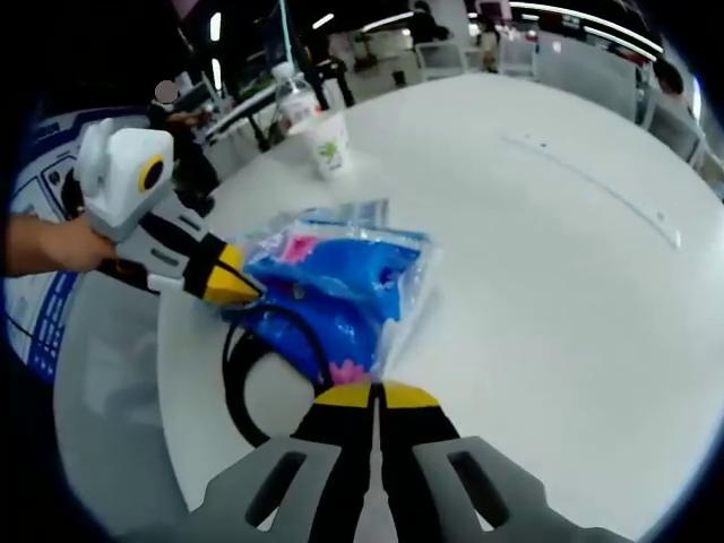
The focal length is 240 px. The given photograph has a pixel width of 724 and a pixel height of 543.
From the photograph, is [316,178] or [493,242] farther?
[316,178]

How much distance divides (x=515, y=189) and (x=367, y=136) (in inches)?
10.61

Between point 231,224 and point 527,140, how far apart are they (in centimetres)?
45.5

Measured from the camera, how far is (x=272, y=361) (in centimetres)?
16.3

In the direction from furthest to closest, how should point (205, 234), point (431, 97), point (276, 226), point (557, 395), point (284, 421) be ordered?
point (431, 97), point (276, 226), point (205, 234), point (284, 421), point (557, 395)

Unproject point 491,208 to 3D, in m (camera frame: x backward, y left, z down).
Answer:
(-0.192, -0.107, -0.060)

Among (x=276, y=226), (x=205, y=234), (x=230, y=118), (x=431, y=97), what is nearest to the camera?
(x=205, y=234)

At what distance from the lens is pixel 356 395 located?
3.53 inches

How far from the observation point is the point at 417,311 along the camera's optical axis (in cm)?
15.6

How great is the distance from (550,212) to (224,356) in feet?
1.051

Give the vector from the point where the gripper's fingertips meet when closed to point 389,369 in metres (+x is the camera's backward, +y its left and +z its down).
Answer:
(-0.011, 0.001, 0.002)

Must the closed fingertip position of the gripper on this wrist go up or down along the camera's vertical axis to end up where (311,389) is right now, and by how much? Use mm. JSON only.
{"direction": "down", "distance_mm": 21}

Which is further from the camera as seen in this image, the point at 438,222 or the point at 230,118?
the point at 230,118

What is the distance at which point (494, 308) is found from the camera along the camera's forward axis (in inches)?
5.59

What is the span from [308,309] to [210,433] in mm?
146

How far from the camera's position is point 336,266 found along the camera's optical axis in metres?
0.159

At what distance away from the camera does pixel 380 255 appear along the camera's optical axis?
152mm

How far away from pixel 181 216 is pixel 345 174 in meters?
0.206

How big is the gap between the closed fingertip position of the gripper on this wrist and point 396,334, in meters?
0.023

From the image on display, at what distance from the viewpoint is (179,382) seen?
0.171 m

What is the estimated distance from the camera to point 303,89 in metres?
0.267

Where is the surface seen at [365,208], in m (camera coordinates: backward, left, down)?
(-0.213, 0.006, -0.061)

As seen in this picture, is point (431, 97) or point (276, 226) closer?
point (276, 226)

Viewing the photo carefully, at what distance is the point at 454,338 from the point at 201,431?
224 millimetres

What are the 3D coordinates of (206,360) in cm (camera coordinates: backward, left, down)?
(-17.9, 16.0, 8.2)

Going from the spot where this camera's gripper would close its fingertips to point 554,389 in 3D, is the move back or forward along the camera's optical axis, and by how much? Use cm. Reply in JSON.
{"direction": "back", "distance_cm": 2.9}

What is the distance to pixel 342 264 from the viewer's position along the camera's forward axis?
160 millimetres
